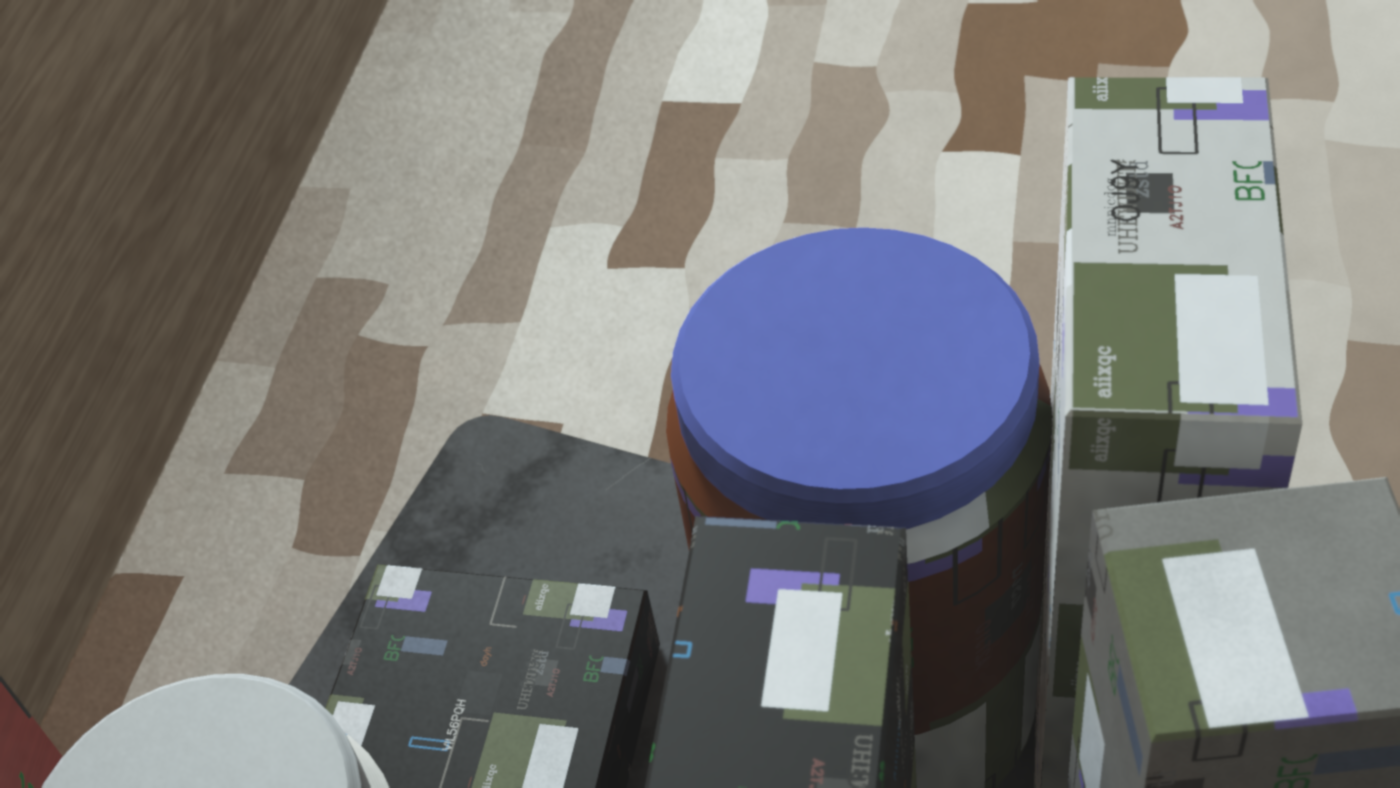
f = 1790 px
> Between the box seen at (1159, 332) and the jar seen at (888, 437), which is further from where the shot was taken? Tell me briefly.
The jar, by depth.
> Between point (1036, 425) and point (838, 85), how much farther out is the latter? Tell me briefly.
Estimated 27.0 centimetres.
> distance from camera to point (642, 46)? Tell me briefly.
About 67.4 centimetres.
> Work out how far the box seen at (1159, 332) is from the jar seen at (888, 437). Tell me briefly.
approx 7.3 centimetres
> What is the direct line distance between point (838, 85) and point (1048, 371)? Tell me briefly.
I'd say 15.4 centimetres.
> Find the depth of point (623, 772). Tell me briefly.
Close to 46.6 centimetres.
> How far away does point (1261, 125) sit from the point where this was shot? Tell me briefly.
32.8 centimetres, roughly.
> What distance separates point (623, 772) from point (642, 46)? Tell me briefly.
Estimated: 31.0 centimetres.
